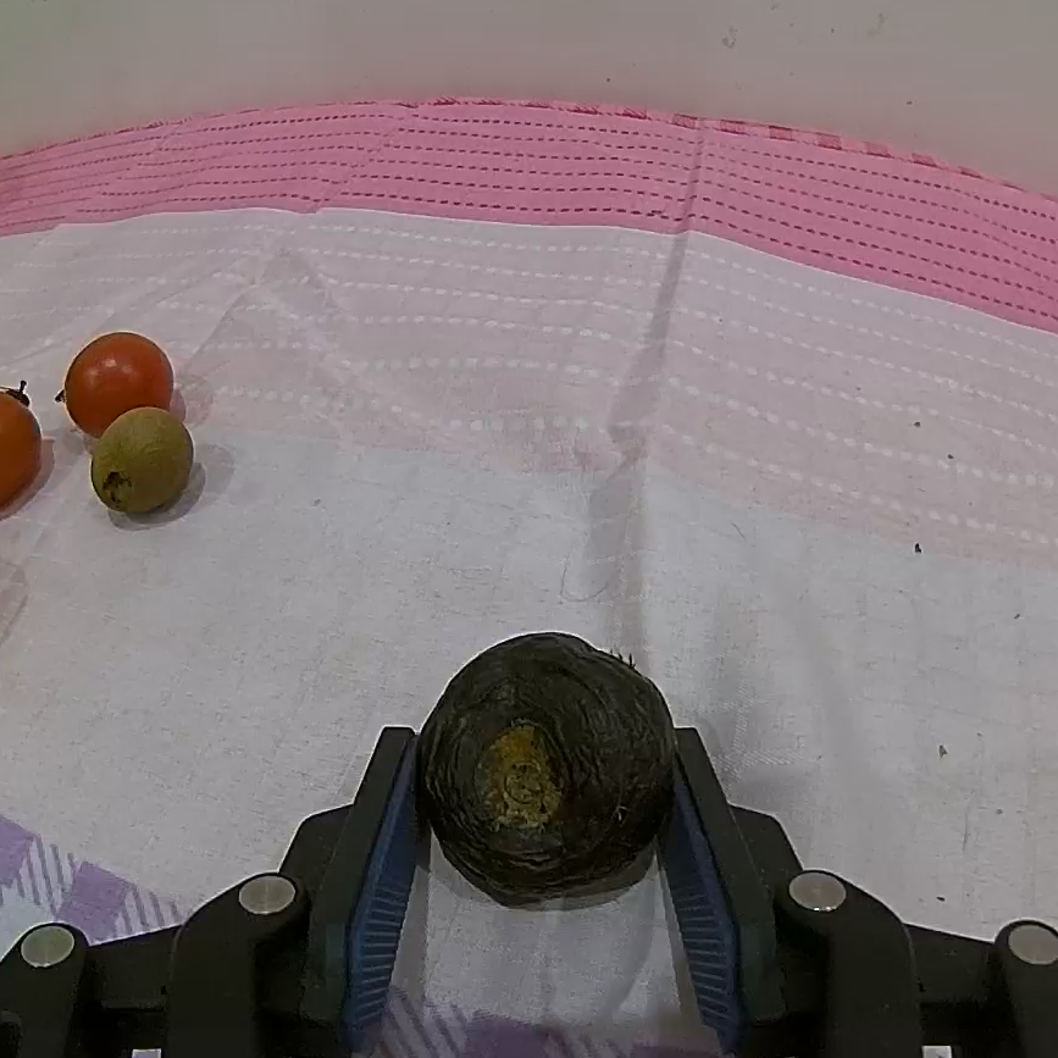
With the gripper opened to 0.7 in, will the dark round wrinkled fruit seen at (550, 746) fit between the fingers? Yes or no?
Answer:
No.
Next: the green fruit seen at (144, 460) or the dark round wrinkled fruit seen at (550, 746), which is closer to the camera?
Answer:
The dark round wrinkled fruit.
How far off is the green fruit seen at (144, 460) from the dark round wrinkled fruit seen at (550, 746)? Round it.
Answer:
~5 in.
